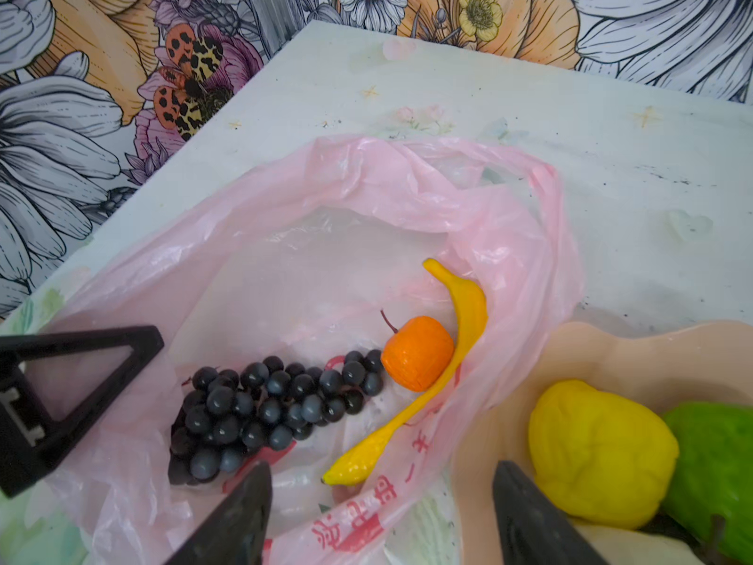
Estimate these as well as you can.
In the pointing direction, the distance still to close between the jaws and the yellow banana is 3 inches.
Relative to my fingers, the orange is on my right.
Taken left-right from the claw, the lemon at pixel (604, 448) is located 4 inches right.
The distance between the camera and the orange comes out to 9 inches.
